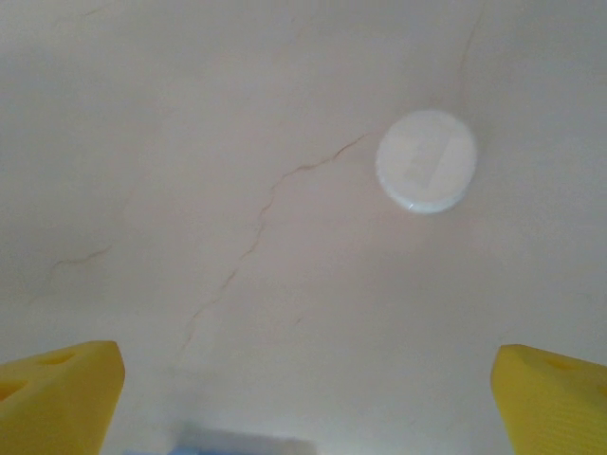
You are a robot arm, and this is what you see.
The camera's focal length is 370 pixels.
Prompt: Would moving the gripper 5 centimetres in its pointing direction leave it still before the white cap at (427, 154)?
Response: yes

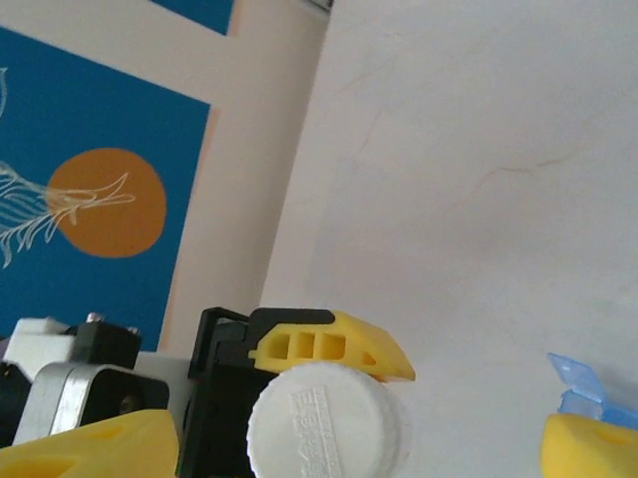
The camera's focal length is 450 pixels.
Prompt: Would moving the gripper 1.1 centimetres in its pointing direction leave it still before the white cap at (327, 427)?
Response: yes

